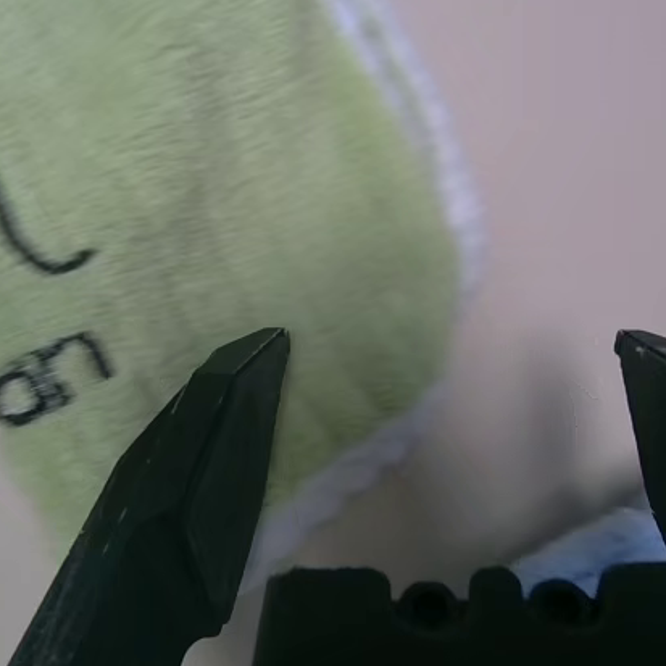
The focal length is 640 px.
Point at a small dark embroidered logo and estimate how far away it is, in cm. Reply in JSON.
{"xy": [28, 392], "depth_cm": 11.8}
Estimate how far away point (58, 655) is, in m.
0.06
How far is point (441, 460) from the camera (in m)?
0.15
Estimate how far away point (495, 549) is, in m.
0.15
